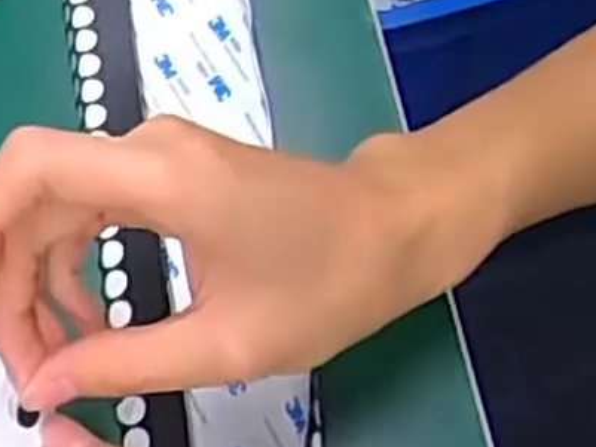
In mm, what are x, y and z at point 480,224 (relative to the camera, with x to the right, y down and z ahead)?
(58, 0, 346)

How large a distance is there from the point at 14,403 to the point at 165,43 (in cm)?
19.1

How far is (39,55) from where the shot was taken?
0.724m

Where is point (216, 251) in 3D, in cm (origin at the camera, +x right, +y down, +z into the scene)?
(-2.2, 0.7, 28.1)

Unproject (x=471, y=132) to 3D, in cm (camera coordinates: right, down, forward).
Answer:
(5.8, -3.1, 36.1)

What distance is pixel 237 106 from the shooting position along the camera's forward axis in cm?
42.2

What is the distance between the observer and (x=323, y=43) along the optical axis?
1.468 feet

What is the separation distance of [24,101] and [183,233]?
0.497 meters

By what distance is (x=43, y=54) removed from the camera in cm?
72.5

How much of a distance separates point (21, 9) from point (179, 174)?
18.79 inches

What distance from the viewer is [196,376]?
0.977 feet

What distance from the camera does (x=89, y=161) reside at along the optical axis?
268mm

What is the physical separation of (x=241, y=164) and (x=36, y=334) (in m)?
0.076

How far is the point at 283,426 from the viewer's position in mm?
370

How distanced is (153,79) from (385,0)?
557 millimetres

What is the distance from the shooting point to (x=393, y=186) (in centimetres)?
33.3

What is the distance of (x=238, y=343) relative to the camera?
0.295 meters
